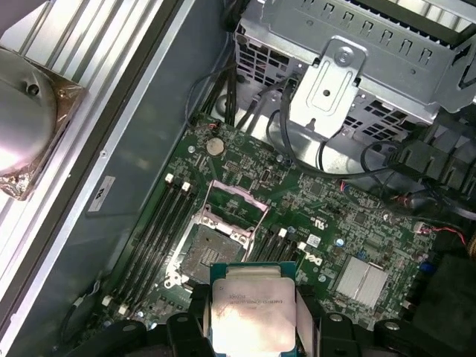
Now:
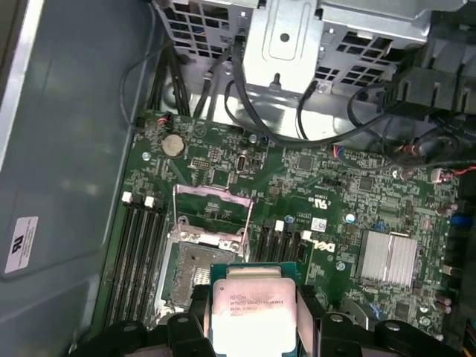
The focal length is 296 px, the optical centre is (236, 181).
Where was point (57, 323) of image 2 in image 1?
[95, 259]
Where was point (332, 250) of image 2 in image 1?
[318, 263]
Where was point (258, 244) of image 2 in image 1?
[261, 243]
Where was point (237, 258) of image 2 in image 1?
[241, 250]
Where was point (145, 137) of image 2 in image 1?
[194, 133]
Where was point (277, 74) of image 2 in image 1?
[314, 118]
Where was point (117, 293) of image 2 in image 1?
[140, 251]
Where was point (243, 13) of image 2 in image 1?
[300, 65]
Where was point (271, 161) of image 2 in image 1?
[289, 180]
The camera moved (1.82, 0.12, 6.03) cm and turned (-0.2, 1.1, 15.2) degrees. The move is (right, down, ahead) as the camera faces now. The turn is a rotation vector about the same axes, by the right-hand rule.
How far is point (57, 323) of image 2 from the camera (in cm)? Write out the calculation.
Same point in image 1: (95, 259)
Lens distortion: small
Corrected for the turn = (95, 259) rotated by (0.2, -1.1, -15.2) degrees = (114, 294)
Shift in x = 114 - 57 = 57 px
Pixels from centre = 114 - 236 = -122 px
Depth = (focal length * move right - pixels from centre * move ahead) / shift = (296 * 1.82 - (-122) * 6.03) / 57 = (538.72 - (-735.66)) / 57 = 1274.38 / 57 = 22.4 cm
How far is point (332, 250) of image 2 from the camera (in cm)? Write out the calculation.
Same point in image 1: (318, 263)
Lens distortion: small
Corrected for the turn = (318, 263) rotated by (0.2, -1.1, -15.2) degrees = (330, 238)
Shift in y = 238 - 250 = -12 px
Pixels from centre = 238 - 181 = 57 px
Depth = (focal length * move down - pixels from centre * move ahead) / shift = (296 * 0.12 - 57 * 6.03) / (-12) = (35.52 - 343.71) / (-12) = -308.19 / (-12) = 25.7 cm
